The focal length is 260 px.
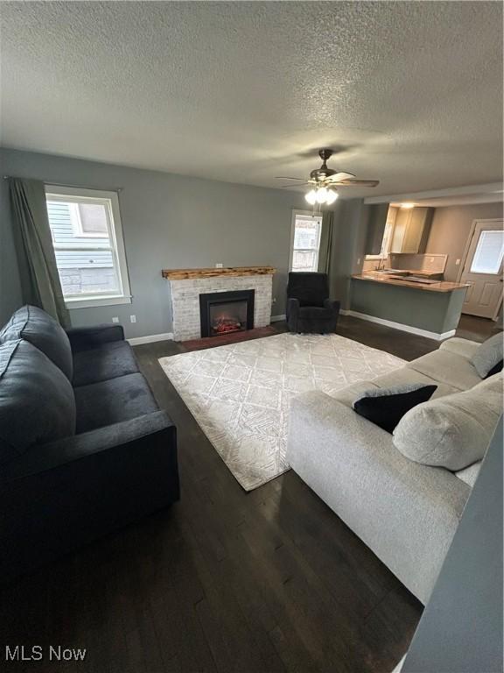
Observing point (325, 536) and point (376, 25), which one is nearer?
point (376, 25)

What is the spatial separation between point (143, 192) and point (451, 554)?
431cm

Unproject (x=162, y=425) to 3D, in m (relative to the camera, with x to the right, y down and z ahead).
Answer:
(-0.49, 0.48, 1.42)

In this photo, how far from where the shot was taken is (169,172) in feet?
11.8

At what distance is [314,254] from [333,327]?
182 centimetres

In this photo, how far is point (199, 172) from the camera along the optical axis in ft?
11.6

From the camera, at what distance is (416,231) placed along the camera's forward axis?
6086mm

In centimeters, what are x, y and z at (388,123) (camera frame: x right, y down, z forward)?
(100, -156, 191)

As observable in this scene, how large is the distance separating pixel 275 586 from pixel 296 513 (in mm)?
391

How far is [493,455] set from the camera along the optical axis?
0.62m

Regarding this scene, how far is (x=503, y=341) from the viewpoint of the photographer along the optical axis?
7.27 feet

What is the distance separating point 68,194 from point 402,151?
3.69 meters

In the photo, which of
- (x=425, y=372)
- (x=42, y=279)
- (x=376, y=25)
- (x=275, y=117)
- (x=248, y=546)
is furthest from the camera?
(x=42, y=279)

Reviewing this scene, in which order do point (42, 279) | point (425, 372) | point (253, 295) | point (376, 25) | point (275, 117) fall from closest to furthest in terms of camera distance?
point (376, 25) < point (275, 117) < point (425, 372) < point (42, 279) < point (253, 295)

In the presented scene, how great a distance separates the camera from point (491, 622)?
669 millimetres

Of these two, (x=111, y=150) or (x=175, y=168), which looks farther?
(x=175, y=168)

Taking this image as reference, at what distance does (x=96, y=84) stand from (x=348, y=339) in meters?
4.13

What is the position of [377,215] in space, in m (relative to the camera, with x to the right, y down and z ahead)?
(2.55, -2.46, 5.29)

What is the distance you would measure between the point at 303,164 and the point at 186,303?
2.44 metres

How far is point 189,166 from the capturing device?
10.8ft

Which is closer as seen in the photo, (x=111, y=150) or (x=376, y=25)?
(x=376, y=25)

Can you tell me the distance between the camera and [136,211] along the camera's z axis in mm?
3559

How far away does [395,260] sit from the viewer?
670 centimetres
